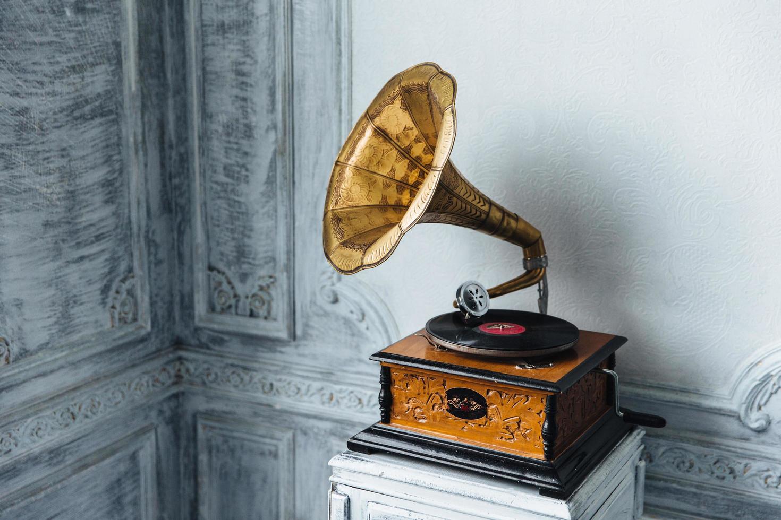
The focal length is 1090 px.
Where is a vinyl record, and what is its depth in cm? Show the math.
Location: (503, 333)
Endpoints: (425, 330), (579, 336)
Apparent span = sqrt((579 - 425)^2 + (336 - 330)^2) = 154 px
True span ≈ 25.1 cm
Depth = focal length * true span / apparent span = 1090 * 25.1 / 154 = 177.7 cm
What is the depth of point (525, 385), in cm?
166.9
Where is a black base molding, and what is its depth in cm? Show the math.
Location: (501, 461)
Endpoints: (347, 445), (600, 459)
Apparent span = sqrt((600 - 347)^2 + (459 - 445)^2) = 253 px
True span ≈ 40.3 cm
Depth = focal length * true span / apparent span = 1090 * 40.3 / 253 = 173.6 cm
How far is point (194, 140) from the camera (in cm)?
236.6
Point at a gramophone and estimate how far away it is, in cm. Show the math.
Location: (473, 347)
Endpoints: (370, 107), (557, 493)
Apparent span = sqrt((557 - 370)^2 + (493 - 107)^2) = 429 px
True span ≈ 70.7 cm
Depth = focal length * true span / apparent span = 1090 * 70.7 / 429 = 179.6 cm
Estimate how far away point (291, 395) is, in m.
2.355
